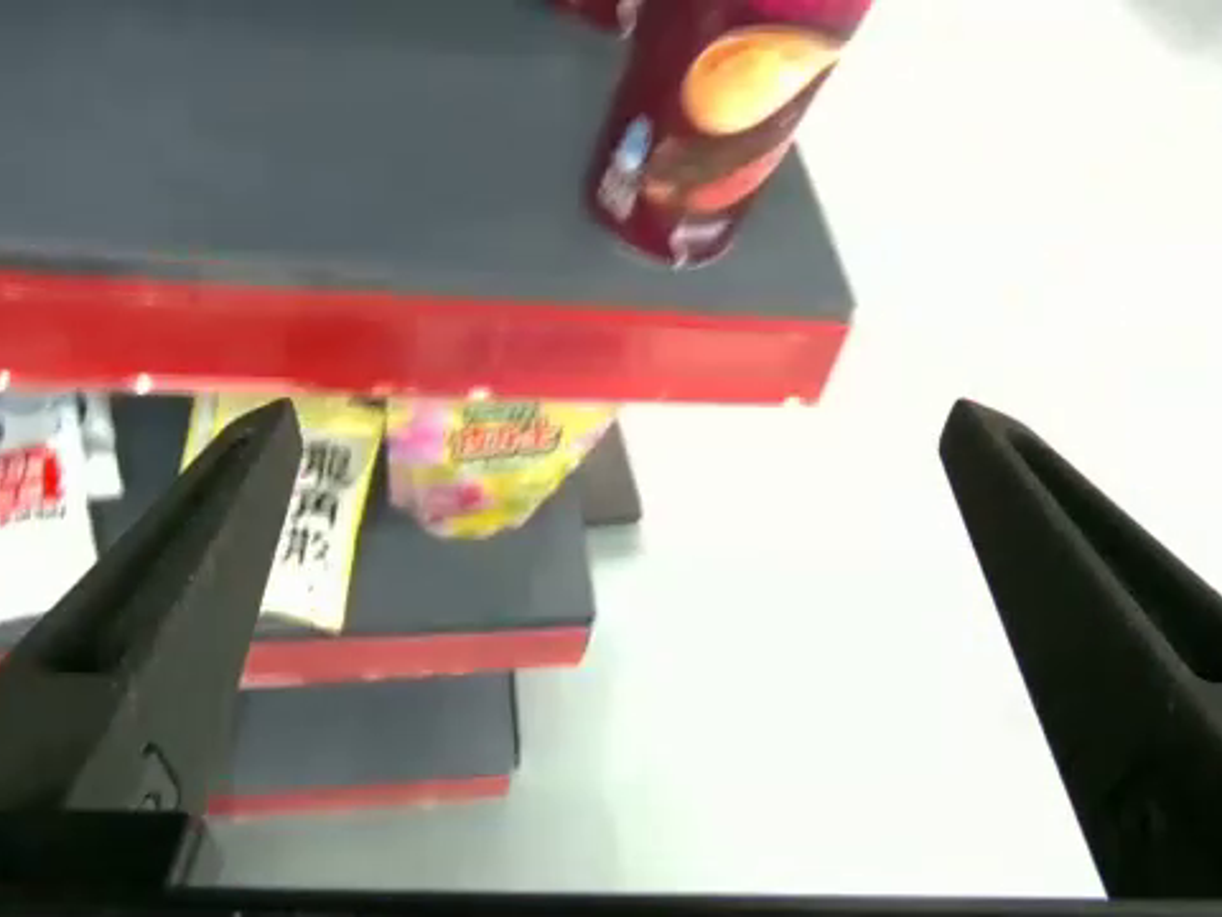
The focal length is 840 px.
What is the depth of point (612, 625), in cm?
118.8
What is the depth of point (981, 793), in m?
1.209
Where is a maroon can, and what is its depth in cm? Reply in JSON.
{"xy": [734, 59], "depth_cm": 23.9}
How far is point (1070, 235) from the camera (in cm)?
177.7
